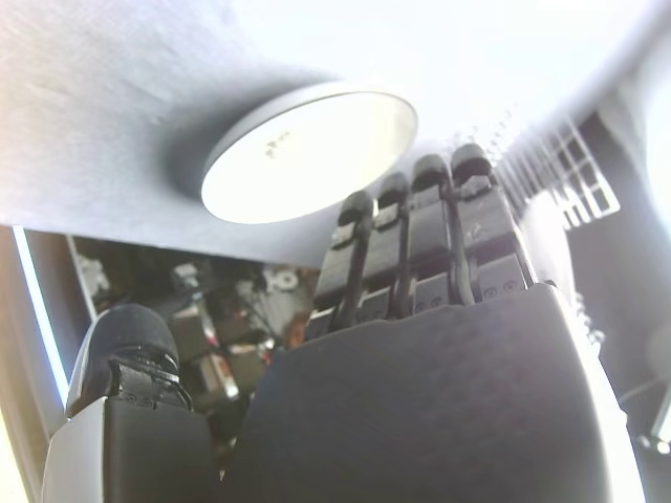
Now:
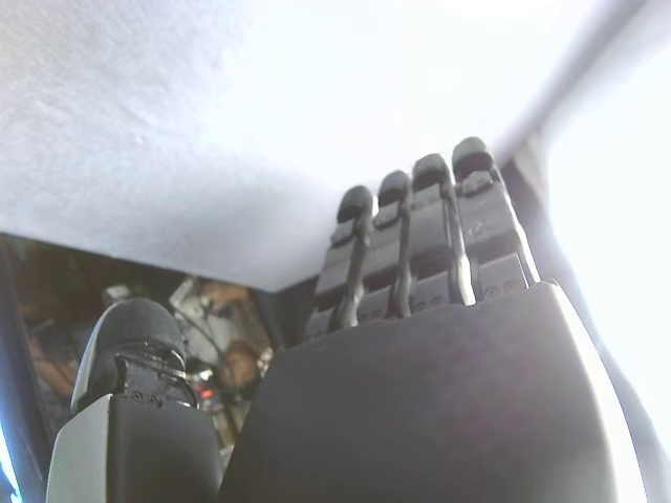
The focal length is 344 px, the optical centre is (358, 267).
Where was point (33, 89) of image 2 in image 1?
[18, 69]
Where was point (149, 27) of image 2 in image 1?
out of view
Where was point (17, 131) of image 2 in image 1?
[17, 121]
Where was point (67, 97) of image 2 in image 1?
[61, 76]
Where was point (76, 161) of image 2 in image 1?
[92, 151]
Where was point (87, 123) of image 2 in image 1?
[92, 105]
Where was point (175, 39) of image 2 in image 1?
out of view
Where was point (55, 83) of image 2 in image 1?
[41, 59]
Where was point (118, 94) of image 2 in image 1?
[118, 66]
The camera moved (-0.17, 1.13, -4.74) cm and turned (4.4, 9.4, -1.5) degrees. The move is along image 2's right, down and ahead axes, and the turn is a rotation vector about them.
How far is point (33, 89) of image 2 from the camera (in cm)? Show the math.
Same point in image 1: (18, 69)
Lens distortion: too large to triangulate
Depth ≈ 17.7 cm
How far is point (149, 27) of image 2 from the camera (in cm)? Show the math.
Same point in image 1: out of view, so can't triangulate
Depth ≈ 17.7 cm
